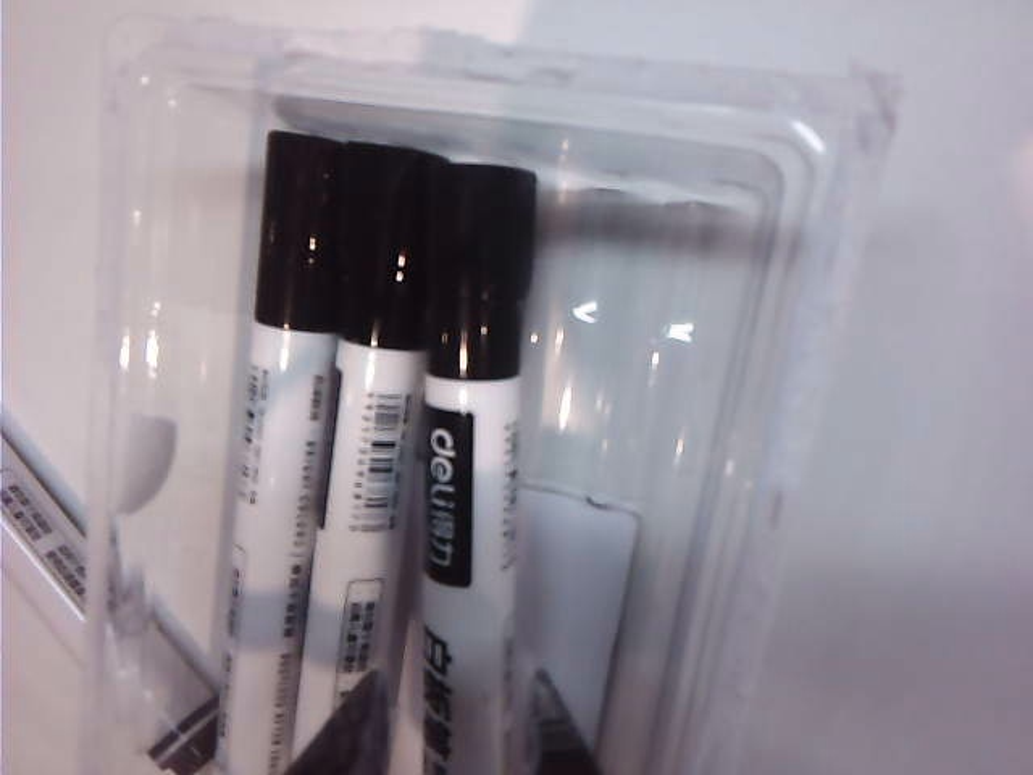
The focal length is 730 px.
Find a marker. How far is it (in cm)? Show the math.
Location: (481, 222)
Edges: (426, 468), (514, 472)
Size in pixels = sqrt((514 - 426)**2 + (472 - 468)**2) = 88 px
True size ~ 1.3 cm
Depth = focal length * true size / size in pixels = 730 * 1.3 / 88 = 10.8 cm
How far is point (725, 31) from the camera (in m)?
0.107
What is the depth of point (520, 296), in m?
0.107
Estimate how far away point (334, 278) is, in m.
0.114
